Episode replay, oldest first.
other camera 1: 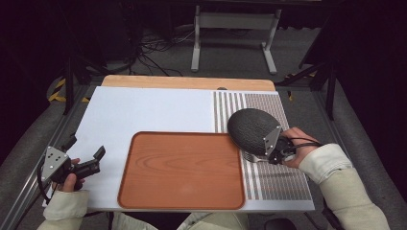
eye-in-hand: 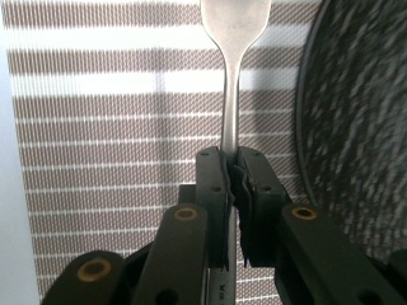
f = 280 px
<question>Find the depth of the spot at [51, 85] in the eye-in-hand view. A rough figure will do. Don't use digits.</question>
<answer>six inches</answer>
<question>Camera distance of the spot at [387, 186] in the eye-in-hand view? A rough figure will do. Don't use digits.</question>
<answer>six inches</answer>
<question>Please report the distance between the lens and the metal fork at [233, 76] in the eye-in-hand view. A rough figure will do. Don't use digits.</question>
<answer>four inches</answer>
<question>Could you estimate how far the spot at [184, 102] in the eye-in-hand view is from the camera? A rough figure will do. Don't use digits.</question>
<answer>six inches</answer>
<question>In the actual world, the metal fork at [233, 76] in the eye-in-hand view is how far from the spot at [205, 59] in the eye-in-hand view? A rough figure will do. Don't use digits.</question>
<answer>two inches</answer>
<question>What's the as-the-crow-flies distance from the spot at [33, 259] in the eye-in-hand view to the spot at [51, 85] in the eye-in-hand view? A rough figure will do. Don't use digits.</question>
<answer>four inches</answer>
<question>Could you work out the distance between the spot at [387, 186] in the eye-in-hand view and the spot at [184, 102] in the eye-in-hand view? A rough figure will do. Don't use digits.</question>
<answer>five inches</answer>
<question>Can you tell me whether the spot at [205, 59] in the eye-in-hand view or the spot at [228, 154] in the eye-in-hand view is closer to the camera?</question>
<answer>the spot at [228, 154] in the eye-in-hand view</answer>
